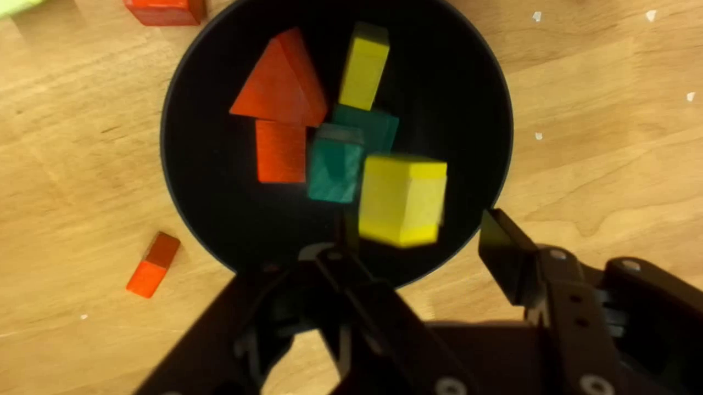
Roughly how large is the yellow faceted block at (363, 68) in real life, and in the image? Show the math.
Physical size ≈ 4.3 cm
Edges: (354, 107), (374, 25)
Size in pixels = √((374 - 354)² + (107 - 25)²) = 84 px
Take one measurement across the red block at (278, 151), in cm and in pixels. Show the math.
Physical size ≈ 2.5 cm
Edges: (256, 151), (305, 151)
Size in pixels = 305 - 256 = 49 px
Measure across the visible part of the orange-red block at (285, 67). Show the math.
Physical size ≈ 4.6 cm
Edges: (276, 120), (292, 28)
Size in pixels = √((292 - 276)² + (120 - 28)²) = 93 px
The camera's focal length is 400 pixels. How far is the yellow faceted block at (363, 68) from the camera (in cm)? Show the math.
Depth = focal length × physical size / size in pixels = 400 × 4.3 / 84 = 20.5 cm
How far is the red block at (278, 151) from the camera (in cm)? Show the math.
Depth = focal length × physical size / size in pixels = 400 × 2.5 / 49 = 20.4 cm
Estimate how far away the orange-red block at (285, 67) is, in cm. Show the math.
Depth = focal length × physical size / size in pixels = 400 × 4.6 / 93 = 19.8 cm
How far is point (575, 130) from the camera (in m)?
0.28
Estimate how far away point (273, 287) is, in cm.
10.6
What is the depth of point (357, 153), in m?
0.20
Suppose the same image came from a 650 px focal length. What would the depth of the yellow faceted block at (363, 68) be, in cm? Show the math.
Depth = focal length × physical size / size in pixels = 650 × 4.3 / 84 = 33.3 cm
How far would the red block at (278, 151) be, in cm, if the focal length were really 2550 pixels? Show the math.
Depth = focal length × physical size / size in pixels = 2550 × 2.5 / 49 = 130.1 cm
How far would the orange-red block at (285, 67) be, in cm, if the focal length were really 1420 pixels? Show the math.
Depth = focal length × physical size / size in pixels = 1420 × 4.6 / 93 = 70.2 cm
